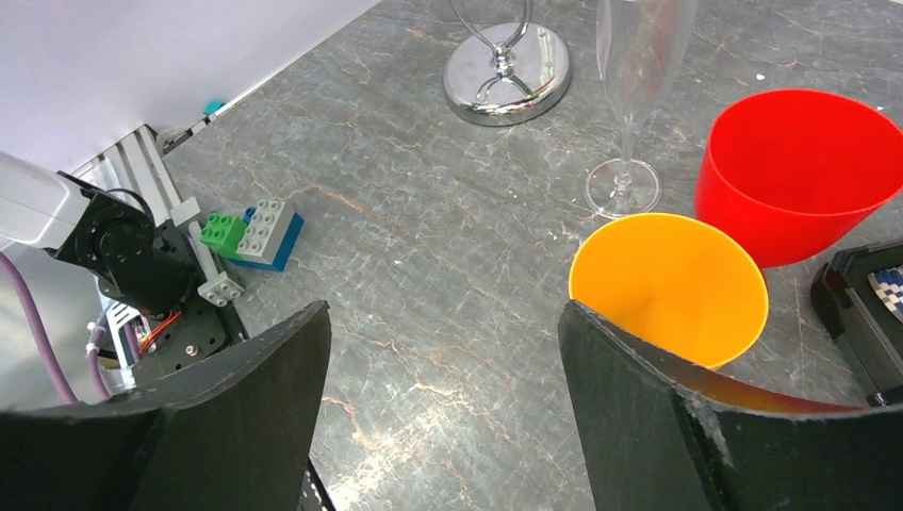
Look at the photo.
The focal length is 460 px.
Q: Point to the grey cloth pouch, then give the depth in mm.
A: This photo doesn't show any grey cloth pouch.
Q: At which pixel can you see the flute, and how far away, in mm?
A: column 635, row 64, 279 mm
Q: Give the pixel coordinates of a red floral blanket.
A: I don't see the red floral blanket anywhere in the frame.
